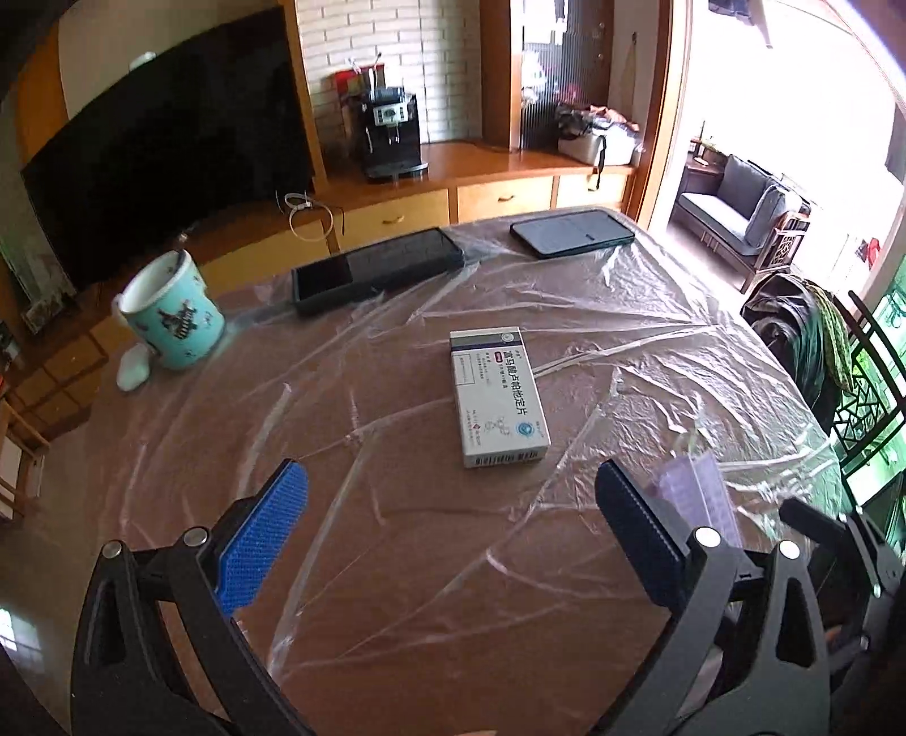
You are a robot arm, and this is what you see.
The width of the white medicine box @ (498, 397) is 2 inches.
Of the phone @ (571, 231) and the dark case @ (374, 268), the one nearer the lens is the dark case.
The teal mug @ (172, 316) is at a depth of 8 inches.
